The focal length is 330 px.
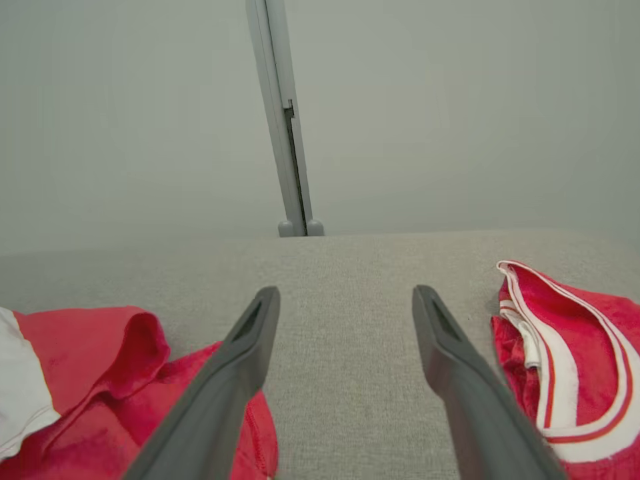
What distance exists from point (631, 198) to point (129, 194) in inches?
45.50

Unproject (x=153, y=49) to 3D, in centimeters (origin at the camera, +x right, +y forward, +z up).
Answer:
(-32.2, 67.4, 36.8)

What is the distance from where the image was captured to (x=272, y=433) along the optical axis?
0.661ft

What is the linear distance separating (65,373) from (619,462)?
0.331 meters

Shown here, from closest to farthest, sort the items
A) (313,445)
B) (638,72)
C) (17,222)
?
(313,445) < (638,72) < (17,222)

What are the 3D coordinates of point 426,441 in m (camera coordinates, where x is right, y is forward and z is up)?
(0.065, 0.186, -0.123)

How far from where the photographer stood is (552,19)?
0.560 meters

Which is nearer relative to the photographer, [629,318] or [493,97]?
[629,318]

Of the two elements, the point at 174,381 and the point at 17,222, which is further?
the point at 17,222

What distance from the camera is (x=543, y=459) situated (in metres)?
0.050

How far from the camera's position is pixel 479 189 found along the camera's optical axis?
0.714 m

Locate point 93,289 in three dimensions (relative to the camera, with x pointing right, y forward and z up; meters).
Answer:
(-0.266, 0.393, -0.058)

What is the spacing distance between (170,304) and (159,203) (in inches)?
22.23

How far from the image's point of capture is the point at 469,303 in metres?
0.290

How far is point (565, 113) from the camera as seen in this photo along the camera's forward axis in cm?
62.2

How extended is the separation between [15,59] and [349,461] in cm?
97.6

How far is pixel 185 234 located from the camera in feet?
2.810

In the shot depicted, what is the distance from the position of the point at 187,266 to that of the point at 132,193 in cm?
52.2

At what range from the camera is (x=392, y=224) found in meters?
0.779

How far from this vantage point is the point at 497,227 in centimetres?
74.5

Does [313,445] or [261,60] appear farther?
[261,60]

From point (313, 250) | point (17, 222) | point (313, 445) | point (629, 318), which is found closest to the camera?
point (313, 445)

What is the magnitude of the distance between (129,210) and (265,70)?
0.484 meters
